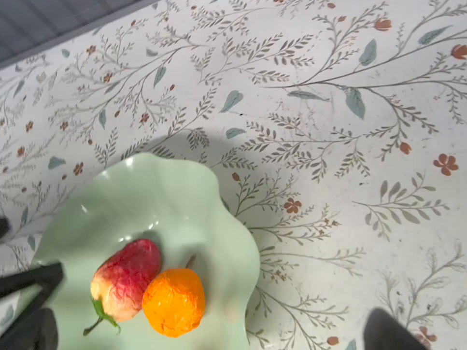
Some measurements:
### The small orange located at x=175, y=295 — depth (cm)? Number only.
25.6

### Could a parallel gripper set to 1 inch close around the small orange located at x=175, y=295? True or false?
false

